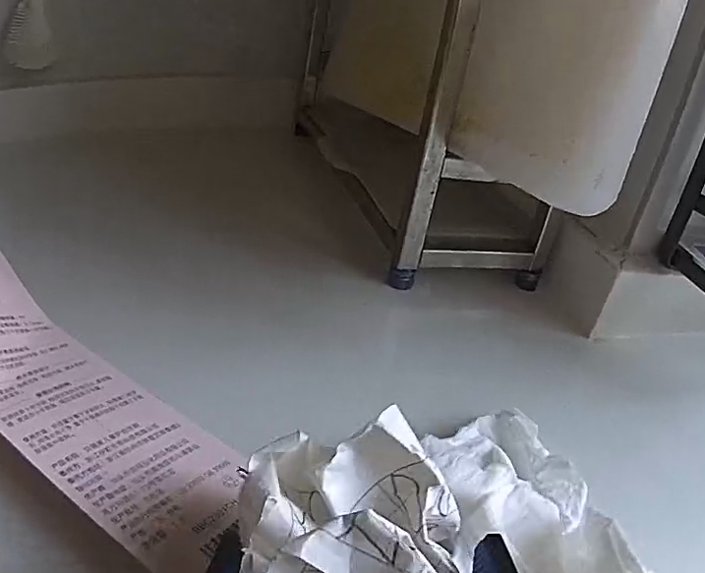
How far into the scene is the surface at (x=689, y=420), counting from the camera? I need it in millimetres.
Close to 237 mm.
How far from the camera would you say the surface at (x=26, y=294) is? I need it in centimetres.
Roughly 21.4 cm from the viewpoint.
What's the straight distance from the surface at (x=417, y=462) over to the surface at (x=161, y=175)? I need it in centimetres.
Just about 29.1 cm.
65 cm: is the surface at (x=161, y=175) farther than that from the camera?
no
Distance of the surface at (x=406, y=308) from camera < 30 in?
yes
